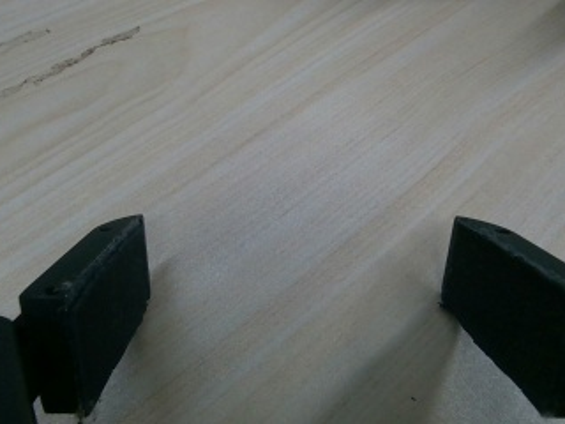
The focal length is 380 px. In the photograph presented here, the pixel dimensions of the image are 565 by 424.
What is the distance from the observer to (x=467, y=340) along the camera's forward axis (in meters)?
0.101

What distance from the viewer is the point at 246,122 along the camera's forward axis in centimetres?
13.2

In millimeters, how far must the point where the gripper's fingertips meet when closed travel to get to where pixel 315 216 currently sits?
8

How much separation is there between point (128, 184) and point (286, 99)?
63 millimetres

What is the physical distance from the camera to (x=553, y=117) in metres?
0.139

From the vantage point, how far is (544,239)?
0.116m

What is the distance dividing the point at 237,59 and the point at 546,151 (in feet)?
0.372

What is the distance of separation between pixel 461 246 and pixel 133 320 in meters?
0.072

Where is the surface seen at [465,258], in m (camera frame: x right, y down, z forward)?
(0.038, 0.010, 0.082)

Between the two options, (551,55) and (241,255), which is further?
(551,55)

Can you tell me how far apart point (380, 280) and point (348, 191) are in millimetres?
29

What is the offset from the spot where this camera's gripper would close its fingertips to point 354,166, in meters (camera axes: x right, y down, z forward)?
(0.019, -0.021, 0.012)

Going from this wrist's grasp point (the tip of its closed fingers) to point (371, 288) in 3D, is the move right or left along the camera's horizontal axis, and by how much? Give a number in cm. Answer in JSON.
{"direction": "right", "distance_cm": 2.0}

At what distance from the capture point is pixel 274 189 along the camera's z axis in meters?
0.119

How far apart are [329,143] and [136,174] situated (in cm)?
6.4

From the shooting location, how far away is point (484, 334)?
76mm

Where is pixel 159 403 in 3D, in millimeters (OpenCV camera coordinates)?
(-29, 46, 89)

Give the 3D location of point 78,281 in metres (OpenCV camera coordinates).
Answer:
(-0.033, 0.011, 0.059)

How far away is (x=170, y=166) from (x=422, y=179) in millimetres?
81

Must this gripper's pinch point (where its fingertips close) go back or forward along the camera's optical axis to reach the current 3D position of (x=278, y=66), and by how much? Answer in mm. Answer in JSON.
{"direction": "forward", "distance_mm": 33}

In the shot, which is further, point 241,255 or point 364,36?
point 364,36

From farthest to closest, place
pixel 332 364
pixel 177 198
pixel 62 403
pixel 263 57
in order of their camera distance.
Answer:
pixel 263 57 > pixel 177 198 > pixel 332 364 > pixel 62 403

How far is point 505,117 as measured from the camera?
5.45 inches

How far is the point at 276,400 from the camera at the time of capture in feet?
0.299

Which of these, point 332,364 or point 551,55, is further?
point 551,55

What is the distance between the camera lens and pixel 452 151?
0.130 m

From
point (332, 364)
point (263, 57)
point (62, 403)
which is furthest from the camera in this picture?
point (263, 57)
